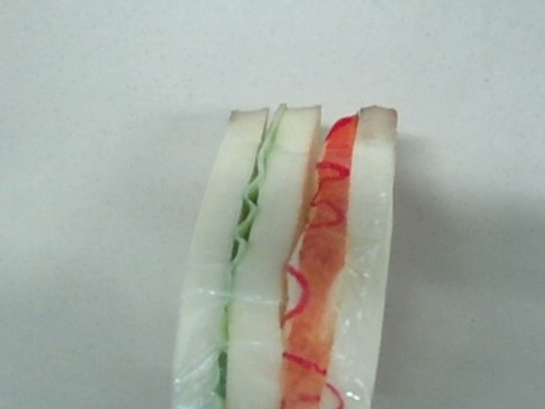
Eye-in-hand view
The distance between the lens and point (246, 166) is 5.7 in.
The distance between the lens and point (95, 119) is 8.7 in.
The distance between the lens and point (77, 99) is 8.7 in.
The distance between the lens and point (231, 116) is 6.3 in.
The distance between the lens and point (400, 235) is 8.5 in.
